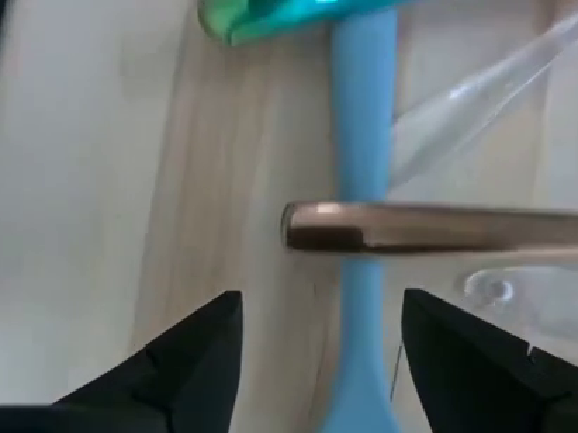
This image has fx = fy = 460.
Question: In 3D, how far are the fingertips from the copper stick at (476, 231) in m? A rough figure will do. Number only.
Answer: 0.05

